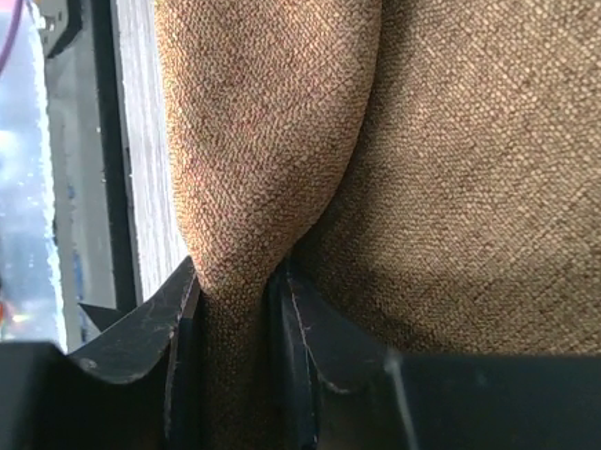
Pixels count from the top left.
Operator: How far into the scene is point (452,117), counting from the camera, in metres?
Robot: 0.108 m
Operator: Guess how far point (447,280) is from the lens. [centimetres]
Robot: 11.2 cm
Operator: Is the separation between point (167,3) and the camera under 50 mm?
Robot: no
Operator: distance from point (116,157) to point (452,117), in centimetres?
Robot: 22.1 cm
